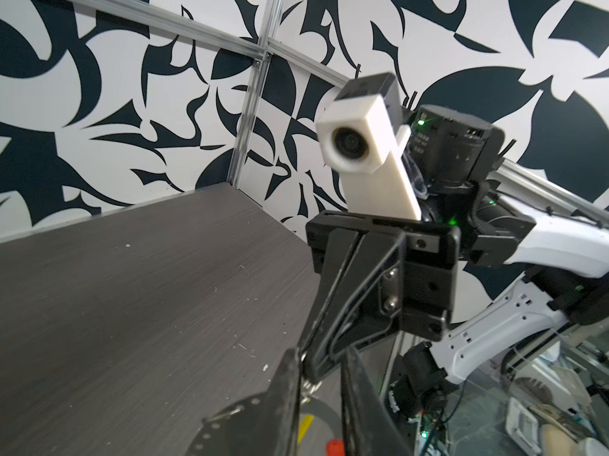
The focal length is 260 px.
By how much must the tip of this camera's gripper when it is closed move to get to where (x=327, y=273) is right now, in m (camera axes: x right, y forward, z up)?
(0.009, 0.050, 0.024)

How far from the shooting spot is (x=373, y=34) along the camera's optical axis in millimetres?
615

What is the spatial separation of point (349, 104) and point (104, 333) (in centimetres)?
51.7

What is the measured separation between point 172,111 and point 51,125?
0.236 metres

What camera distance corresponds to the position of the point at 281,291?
641mm

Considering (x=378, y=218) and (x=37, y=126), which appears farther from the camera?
(x=37, y=126)

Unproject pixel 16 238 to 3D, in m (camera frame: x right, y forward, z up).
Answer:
(-0.546, 0.522, -0.017)

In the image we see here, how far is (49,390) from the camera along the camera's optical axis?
1.214 ft

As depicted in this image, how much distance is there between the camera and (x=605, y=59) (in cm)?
43.3

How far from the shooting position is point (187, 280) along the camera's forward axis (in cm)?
57.2

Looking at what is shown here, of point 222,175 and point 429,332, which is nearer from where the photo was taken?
point 429,332

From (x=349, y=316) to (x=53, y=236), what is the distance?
665 millimetres

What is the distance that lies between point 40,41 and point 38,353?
1.470ft

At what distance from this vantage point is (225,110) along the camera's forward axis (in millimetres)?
795

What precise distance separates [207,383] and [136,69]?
596 mm

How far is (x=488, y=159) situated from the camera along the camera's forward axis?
202 mm

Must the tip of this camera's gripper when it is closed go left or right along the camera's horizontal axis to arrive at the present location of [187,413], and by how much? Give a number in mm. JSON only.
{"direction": "left", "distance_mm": 177}

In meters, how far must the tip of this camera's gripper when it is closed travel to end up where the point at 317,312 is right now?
0.035

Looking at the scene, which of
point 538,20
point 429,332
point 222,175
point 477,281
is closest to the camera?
point 429,332

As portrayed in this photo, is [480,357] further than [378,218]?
Yes

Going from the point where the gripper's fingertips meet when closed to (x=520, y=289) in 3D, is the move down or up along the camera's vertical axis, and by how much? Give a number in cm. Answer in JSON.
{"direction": "down", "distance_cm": 4.3}

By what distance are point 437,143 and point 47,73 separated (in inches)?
24.57

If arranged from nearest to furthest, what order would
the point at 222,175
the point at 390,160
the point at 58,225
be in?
the point at 390,160 → the point at 58,225 → the point at 222,175

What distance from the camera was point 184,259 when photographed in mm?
612

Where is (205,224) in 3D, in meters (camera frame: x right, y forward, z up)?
(-0.273, 0.733, 0.013)

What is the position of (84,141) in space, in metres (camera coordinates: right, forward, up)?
(-0.451, 0.547, 0.167)

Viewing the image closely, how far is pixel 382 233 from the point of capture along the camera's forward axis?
151mm
